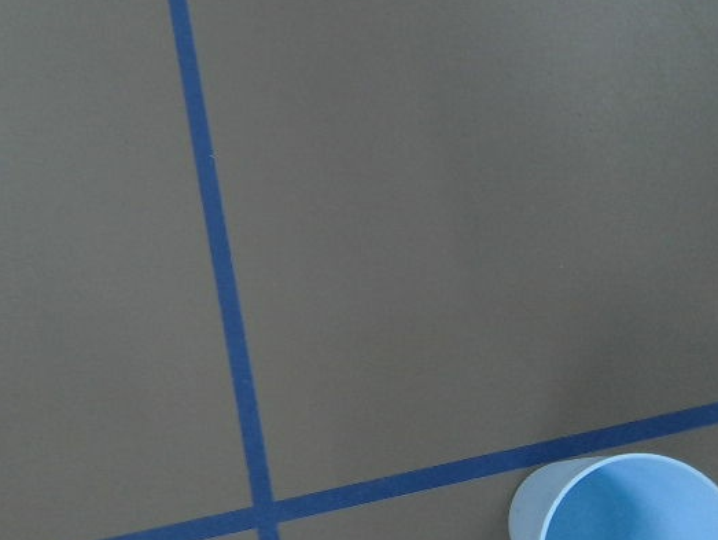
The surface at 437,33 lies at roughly 355 mm from the camera.
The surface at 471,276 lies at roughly 329 mm from the camera.
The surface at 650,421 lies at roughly 315 mm from the camera.
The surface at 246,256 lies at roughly 329 mm from the camera.
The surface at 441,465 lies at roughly 310 mm from the camera.
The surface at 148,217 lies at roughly 332 mm from the camera.
